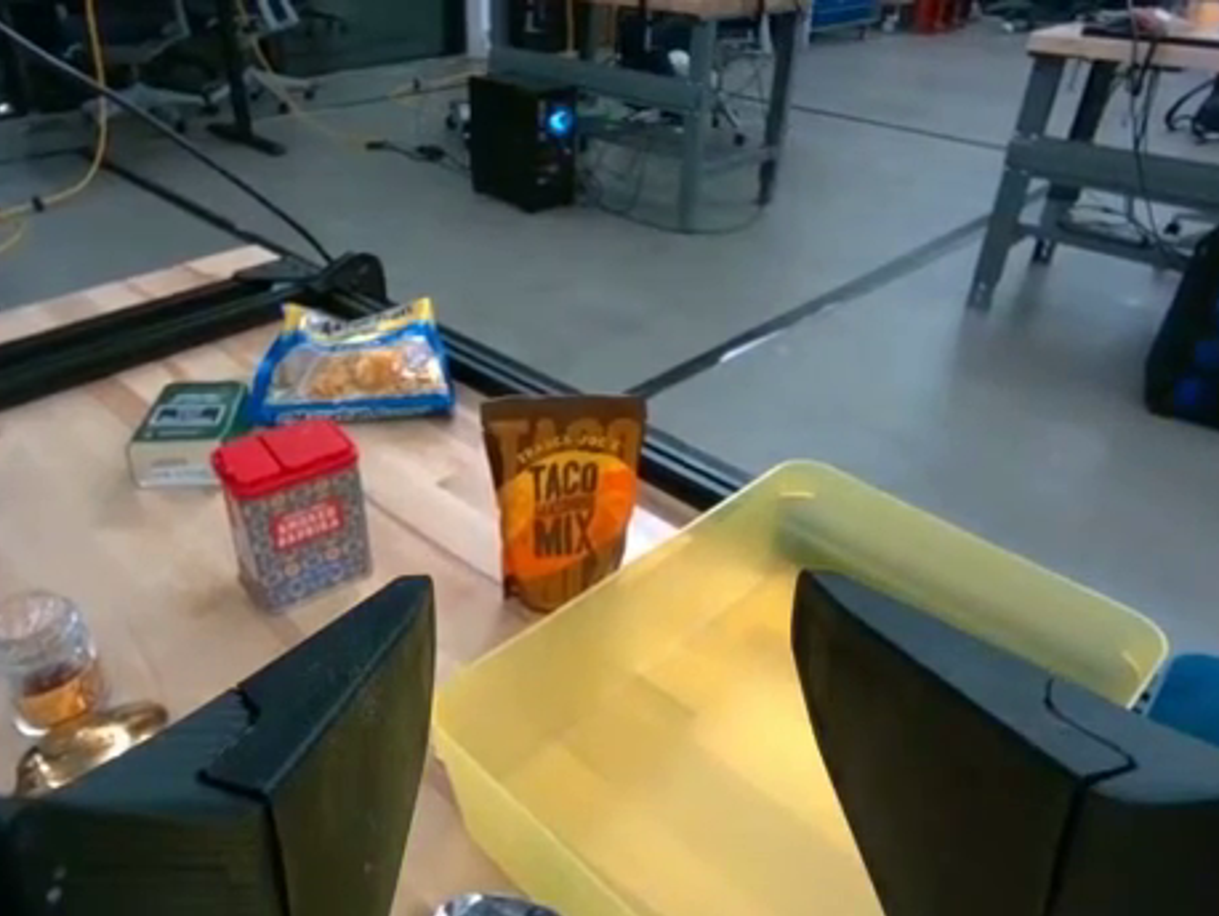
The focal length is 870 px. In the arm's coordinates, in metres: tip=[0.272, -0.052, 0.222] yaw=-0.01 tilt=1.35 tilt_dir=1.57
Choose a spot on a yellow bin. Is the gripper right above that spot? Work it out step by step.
Yellow bin: pixel (629, 757)
Going straight down, the gripper lands: below the picture
Gap right in the picture ≈ 0.013 m
Gap up in the picture ≈ 0.169 m
Picture right, in the arm's axes = (cos(yaw), sin(yaw)) = (cos(-0.01), sin(-0.01)) = (1.000, -0.010)
Picture up, in the arm's axes = (-sin(yaw), cos(yaw)) = (0.010, 1.000)
Move = gap right × picture right + gap up × picture up = 0.013 × (1.000, -0.010) + 0.169 × (0.010, 1.000) = (0.015, 0.169) m
New position = tip + move = (0.272, -0.052) + (0.015, 0.169) = (0.287, 0.117) m
Distance to move = √(0.015² + 0.169²) = 0.170 m
Lined up (within 0.02 m)? 0.170 ≥ 0.02, so no
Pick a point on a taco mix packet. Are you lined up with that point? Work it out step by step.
Taco mix packet: pixel (565, 440)
Going straight down, the gripper lands: below the picture
Gap right in the picture ≈ -0.010 m
Gap up in the picture ≈ 0.268 m
Picture right, in the arm's axes = (cos(yaw), sin(yaw)) = (cos(-0.01), sin(-0.01)) = (1.000, -0.010)
Picture up, in the arm's axes = (-sin(yaw), cos(yaw)) = (0.010, 1.000)
Move = gap right × picture right + gap up × picture up = -0.010 × (1.000, -0.010) + 0.268 × (0.010, 1.000) = (-0.007, 0.268) m
New position = tip + move = (0.272, -0.052) + (-0.007, 0.268) = (0.265, 0.216) m
Distance to move = √((-0.007)² + 0.268²) = 0.268 m
Lined up (within 0.02 m)? 0.268 ≥ 0.02, so no
